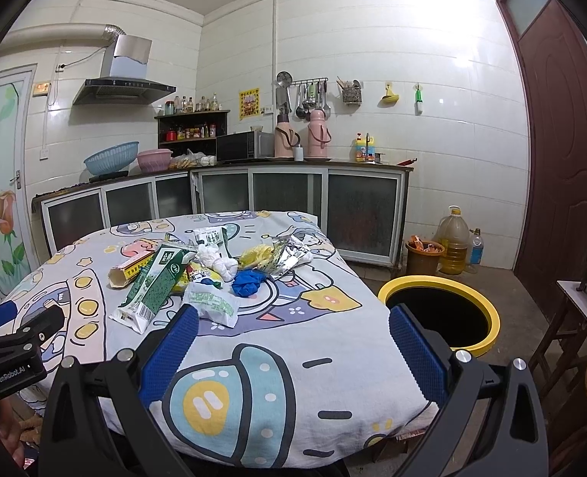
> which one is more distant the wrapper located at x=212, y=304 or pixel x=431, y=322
Pixel x=431, y=322.
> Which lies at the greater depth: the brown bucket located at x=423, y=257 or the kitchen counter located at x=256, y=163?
The kitchen counter.
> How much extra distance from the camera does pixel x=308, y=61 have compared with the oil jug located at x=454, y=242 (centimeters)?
26 cm.
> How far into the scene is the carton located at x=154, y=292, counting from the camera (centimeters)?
30 cm.
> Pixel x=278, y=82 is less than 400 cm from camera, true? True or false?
True.
